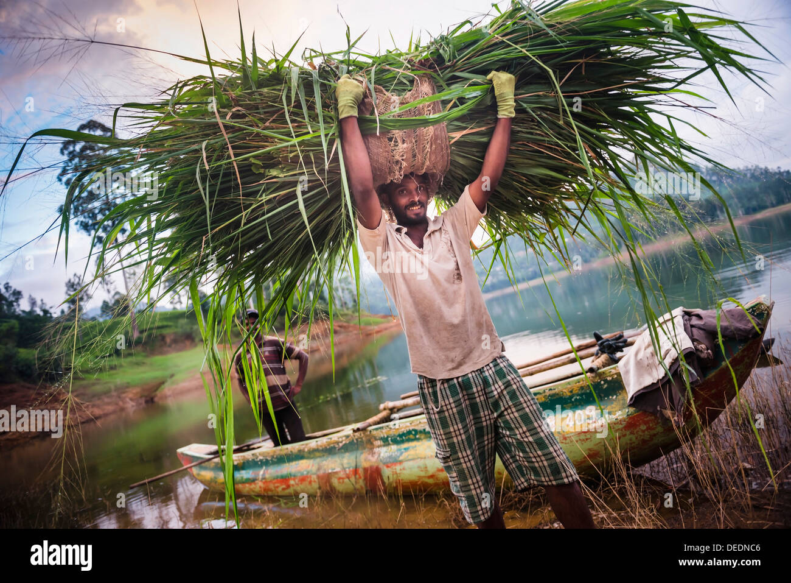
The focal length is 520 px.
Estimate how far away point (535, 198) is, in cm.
240.0
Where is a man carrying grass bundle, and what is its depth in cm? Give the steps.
Position in the image: (456, 325)
Edge pixels: (345, 74), (504, 524)
Size in the image = √((504 - 345)² + (524 - 74)²) = 477 px
Actual size ≈ 173.7 cm
Distance = focal length · actual size / size in the image = 520 · 173.7 / 477 = 189.4 cm
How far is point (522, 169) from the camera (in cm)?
222.8
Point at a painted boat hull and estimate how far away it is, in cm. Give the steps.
Position in the image: (424, 471)
Edge pixels: (201, 480), (746, 376)
Size in the image = √((746 - 201)² + (480 - 376)²) = 555 px
Actual size ≈ 374.9 cm
Distance = focal length · actual size / size in the image = 520 · 374.9 / 555 = 351.3 cm
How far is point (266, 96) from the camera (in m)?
2.015
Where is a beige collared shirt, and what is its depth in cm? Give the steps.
Position in the image: (435, 290)
Edge pixels: (384, 213), (463, 373)
Size in the image = √((463 - 384)² + (373 - 213)²) = 178 px
Actual size ≈ 65.8 cm
Distance = focal length · actual size / size in the image = 520 · 65.8 / 178 = 192.2 cm
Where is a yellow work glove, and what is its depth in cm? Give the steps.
Position in the image: (503, 92)
Edge pixels: (499, 70), (508, 116)
Size in the image = √((508 - 499)² + (116 - 70)²) = 47 px
Actual size ≈ 17.9 cm
Distance = focal length · actual size / size in the image = 520 · 17.9 / 47 = 198.0 cm
